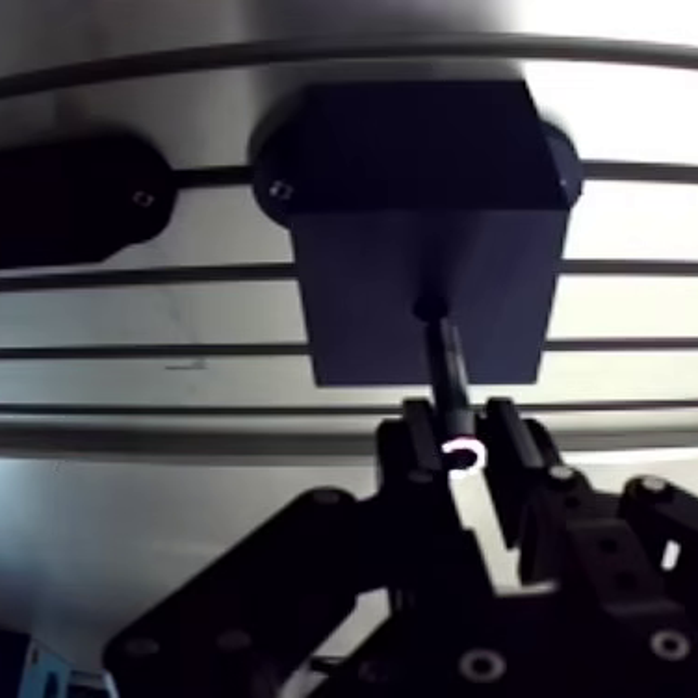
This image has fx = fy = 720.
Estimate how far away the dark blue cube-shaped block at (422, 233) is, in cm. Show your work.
Real span ≈ 7.3 cm
Edge pixels: (291, 235), (564, 231)
Apparent span = √((564 − 291)² + (235 − 231)²) = 273 px
Distance from the camera = focal length × real span / apparent span = 720 × 7.3 / 273 = 19.3 cm
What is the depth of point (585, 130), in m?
0.233
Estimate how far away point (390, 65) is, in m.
0.221
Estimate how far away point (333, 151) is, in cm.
20.0
